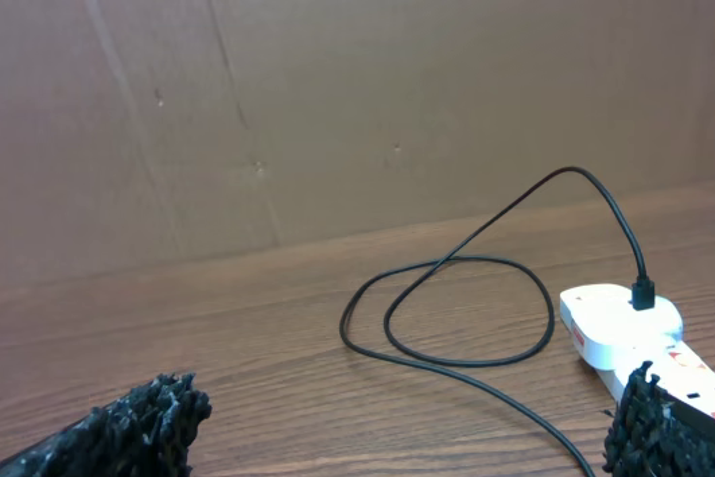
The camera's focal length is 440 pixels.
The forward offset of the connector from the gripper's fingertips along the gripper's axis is 7.3 in.
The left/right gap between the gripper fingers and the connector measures 6.3 in to the right.
